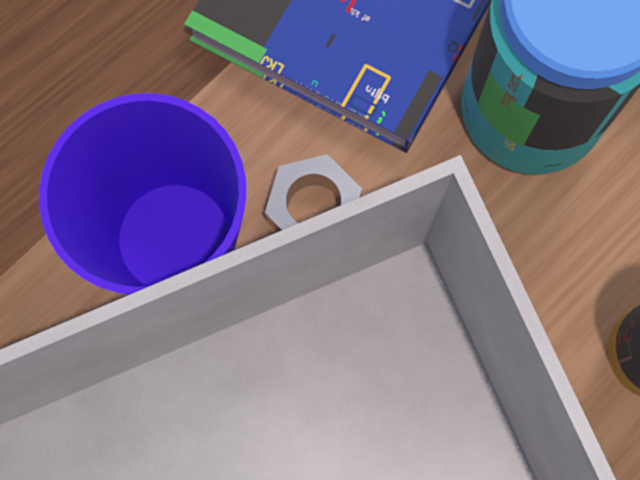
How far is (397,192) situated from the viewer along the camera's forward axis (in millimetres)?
387

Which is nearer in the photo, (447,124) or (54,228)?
(54,228)

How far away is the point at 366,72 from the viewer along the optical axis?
0.503 metres

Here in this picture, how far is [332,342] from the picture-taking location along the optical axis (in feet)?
1.620

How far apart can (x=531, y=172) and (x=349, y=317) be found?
0.349 ft

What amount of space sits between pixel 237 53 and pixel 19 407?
188 millimetres

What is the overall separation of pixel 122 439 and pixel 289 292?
0.325 ft

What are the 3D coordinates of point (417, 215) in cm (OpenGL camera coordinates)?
(3.8, 1.0, -43.4)

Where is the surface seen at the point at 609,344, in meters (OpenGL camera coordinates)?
(0.129, -0.047, -0.492)

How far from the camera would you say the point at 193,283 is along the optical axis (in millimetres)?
382

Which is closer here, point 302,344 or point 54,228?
point 54,228

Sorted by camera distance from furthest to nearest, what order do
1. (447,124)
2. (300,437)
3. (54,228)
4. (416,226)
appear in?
(447,124), (300,437), (416,226), (54,228)

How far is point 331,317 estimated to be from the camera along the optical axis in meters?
0.496

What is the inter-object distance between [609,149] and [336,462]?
0.192 meters

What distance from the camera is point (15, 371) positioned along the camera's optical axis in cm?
39.7

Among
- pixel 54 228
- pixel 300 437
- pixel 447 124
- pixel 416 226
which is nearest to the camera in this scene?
pixel 54 228

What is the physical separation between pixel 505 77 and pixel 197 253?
0.165 m

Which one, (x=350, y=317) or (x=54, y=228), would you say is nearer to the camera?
(x=54, y=228)

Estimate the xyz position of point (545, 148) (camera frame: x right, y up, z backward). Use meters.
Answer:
(0.095, 0.039, -0.467)

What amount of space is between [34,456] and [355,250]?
0.171 meters

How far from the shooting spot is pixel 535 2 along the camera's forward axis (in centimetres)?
39.6

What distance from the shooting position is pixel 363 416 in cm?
48.7

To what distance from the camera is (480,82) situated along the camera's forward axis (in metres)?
0.457
